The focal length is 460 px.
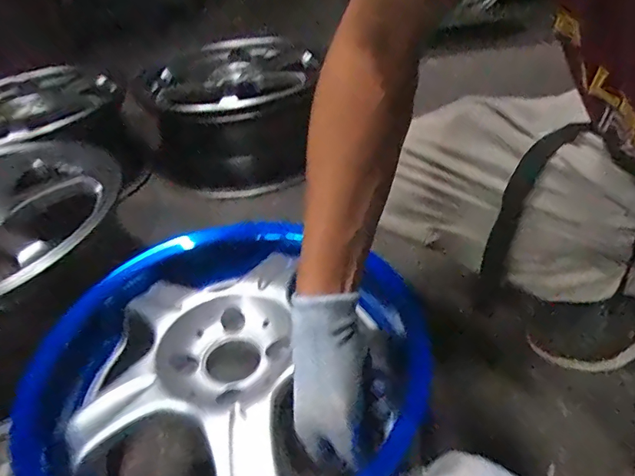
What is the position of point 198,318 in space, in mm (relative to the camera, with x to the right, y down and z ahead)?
(-134, 90, 516)

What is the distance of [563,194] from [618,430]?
0.317m

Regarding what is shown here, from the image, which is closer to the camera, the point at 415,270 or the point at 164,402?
the point at 164,402

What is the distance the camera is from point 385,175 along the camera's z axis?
0.395 meters

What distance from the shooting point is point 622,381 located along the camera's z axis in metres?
0.577

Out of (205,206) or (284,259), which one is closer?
(284,259)

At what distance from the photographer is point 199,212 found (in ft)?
3.656

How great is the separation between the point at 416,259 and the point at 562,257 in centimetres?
23.3

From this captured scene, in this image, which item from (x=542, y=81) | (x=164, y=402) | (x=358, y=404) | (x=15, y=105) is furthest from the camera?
(x=15, y=105)

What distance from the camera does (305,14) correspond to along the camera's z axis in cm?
111.3

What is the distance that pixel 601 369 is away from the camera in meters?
0.586

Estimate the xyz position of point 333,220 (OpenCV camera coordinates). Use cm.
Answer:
(1.3, -1.4, 37.2)

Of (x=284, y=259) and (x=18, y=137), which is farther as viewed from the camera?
(x=18, y=137)

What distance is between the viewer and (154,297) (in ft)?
1.884

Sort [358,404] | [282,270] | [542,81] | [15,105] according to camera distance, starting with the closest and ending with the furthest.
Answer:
[358,404] < [282,270] < [542,81] < [15,105]

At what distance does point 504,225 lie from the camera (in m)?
0.503

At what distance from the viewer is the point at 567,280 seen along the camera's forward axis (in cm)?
55.7

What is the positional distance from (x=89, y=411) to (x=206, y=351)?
12.3 centimetres

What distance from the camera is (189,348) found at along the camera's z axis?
498 mm

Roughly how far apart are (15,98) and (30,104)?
32mm

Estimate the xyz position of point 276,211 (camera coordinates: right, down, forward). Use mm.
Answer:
(-90, -57, 996)

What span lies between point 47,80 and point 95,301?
2.459ft

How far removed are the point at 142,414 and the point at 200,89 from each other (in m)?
0.788
